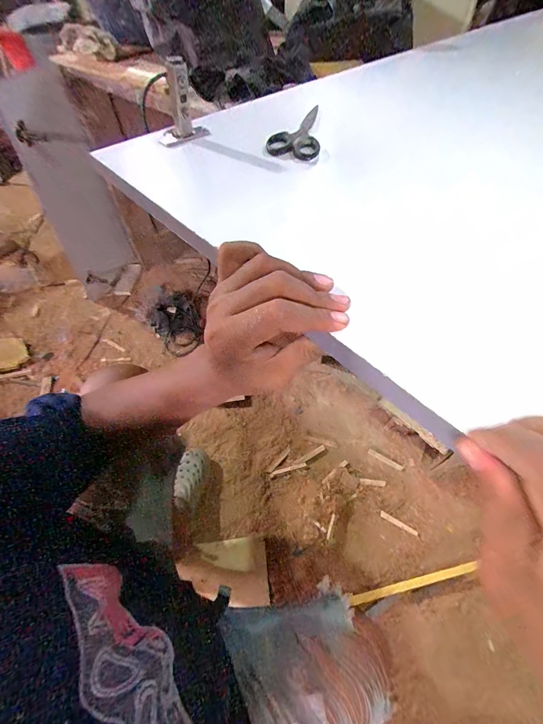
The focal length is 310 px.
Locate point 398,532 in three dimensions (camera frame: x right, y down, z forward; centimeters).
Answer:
(33.6, 45.2, 83.3)

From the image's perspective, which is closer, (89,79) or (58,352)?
(89,79)

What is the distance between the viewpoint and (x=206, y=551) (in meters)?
0.783

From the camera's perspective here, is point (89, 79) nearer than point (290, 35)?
No

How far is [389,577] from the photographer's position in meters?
0.766

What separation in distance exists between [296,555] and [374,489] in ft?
0.933

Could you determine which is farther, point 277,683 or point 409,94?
point 409,94

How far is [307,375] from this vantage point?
1.090 m

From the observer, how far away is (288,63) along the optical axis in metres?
0.676

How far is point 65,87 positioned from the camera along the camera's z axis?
869 mm

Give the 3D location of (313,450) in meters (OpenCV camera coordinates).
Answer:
(0.128, 0.272, 0.962)

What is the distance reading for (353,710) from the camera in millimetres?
491

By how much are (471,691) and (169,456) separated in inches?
30.77

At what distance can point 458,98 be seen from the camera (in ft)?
2.414

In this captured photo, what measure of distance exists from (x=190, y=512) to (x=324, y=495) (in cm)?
36.2

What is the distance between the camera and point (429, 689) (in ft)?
2.120

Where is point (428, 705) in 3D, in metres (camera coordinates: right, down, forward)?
(0.317, 0.695, 0.636)

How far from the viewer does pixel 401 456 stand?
959 mm

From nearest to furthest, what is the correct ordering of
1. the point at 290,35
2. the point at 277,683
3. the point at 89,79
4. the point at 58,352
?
the point at 277,683, the point at 290,35, the point at 89,79, the point at 58,352

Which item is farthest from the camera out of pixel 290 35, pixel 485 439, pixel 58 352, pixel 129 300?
pixel 129 300

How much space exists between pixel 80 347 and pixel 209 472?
73.6 cm

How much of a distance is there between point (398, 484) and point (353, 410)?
253 millimetres

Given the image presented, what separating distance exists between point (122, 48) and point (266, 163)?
688 millimetres
